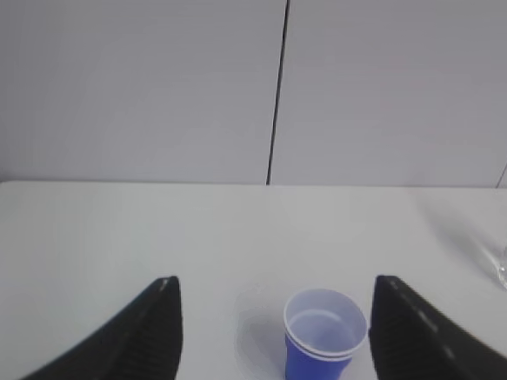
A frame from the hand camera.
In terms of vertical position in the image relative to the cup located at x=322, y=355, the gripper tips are further up.
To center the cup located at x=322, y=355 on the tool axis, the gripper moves 3.8cm right and 16.6cm down.
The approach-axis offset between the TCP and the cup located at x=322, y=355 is 16.8cm.
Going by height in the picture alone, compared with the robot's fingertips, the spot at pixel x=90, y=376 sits lower.
